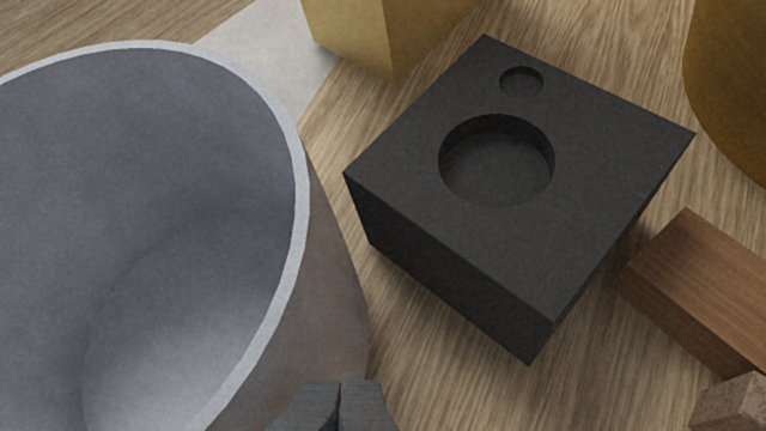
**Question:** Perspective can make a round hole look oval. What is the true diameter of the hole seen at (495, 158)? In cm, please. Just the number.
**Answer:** 5

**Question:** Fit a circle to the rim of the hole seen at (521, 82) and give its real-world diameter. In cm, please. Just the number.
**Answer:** 2

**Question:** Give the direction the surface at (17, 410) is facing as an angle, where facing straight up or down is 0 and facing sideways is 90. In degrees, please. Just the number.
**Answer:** 88

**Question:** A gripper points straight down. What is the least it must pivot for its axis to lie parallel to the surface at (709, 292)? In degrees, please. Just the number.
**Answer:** 90

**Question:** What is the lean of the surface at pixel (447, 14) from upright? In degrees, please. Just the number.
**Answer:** 0

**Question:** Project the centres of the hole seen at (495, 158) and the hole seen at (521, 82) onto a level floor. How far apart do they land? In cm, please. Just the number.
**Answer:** 4

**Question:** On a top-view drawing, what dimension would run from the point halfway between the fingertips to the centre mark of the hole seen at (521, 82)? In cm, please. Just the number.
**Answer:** 16

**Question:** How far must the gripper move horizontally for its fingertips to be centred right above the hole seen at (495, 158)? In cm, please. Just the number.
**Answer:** 11

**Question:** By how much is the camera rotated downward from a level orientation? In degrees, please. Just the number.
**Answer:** 60

